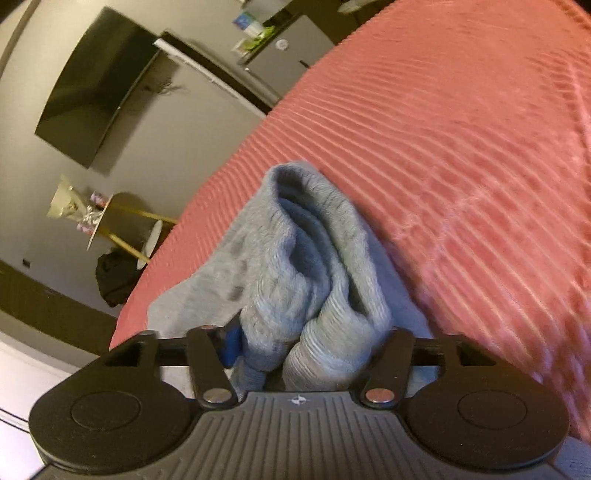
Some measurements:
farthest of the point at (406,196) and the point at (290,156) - The point at (290,156)
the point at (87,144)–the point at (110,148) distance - 199 millimetres
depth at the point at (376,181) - 237 millimetres
